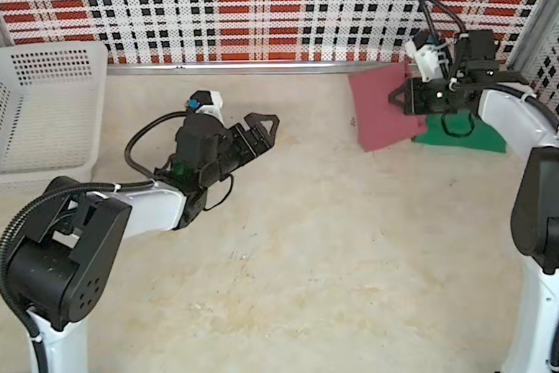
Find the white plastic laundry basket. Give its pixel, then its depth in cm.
(34, 111), 115.9 cm
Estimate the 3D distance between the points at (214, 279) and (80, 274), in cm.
43.5
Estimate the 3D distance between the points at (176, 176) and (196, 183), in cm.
3.4
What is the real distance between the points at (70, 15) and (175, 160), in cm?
57.2
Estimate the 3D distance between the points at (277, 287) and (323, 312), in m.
0.09
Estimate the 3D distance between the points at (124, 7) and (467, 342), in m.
0.92
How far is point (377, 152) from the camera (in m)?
1.07
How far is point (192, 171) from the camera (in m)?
0.77
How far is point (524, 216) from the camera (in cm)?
60.5
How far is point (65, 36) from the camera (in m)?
1.21
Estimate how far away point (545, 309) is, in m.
0.60
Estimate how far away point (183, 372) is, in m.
0.82
